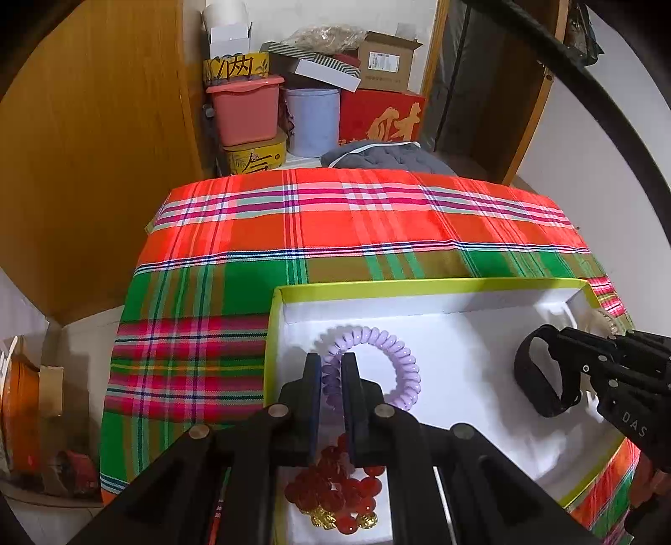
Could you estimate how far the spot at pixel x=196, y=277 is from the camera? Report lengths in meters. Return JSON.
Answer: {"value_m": 0.164}
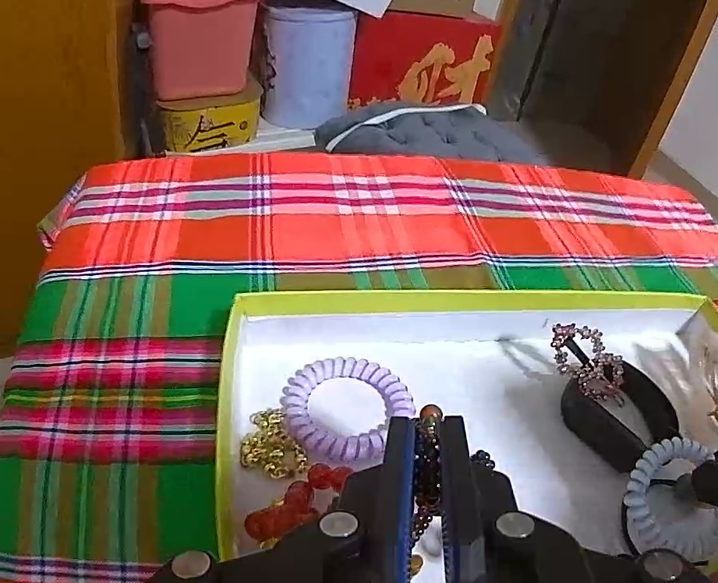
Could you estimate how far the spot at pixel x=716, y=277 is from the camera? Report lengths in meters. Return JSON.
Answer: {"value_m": 0.322}
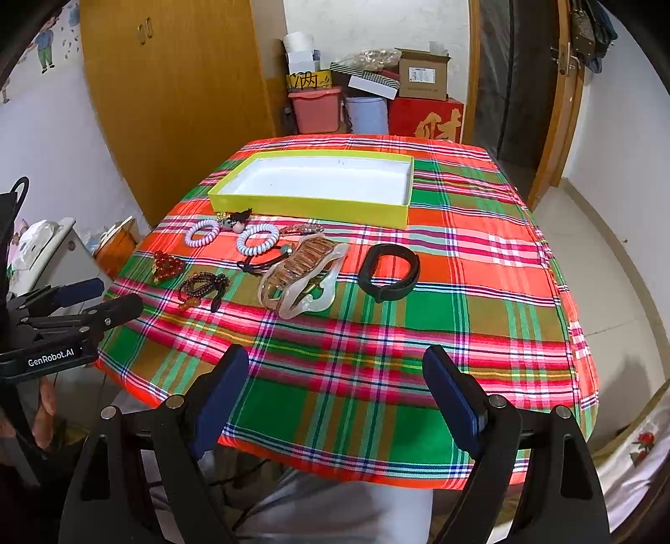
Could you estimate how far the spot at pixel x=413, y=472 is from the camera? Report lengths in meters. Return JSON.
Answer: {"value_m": 0.131}
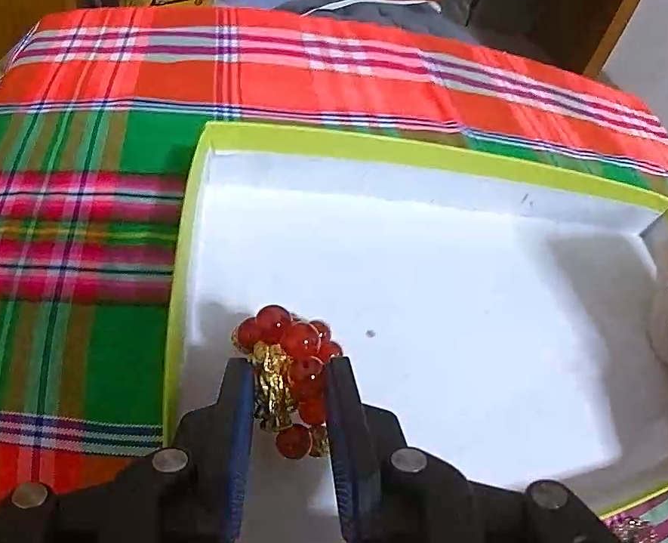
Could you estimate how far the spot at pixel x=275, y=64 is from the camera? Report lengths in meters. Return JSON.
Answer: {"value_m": 0.254}
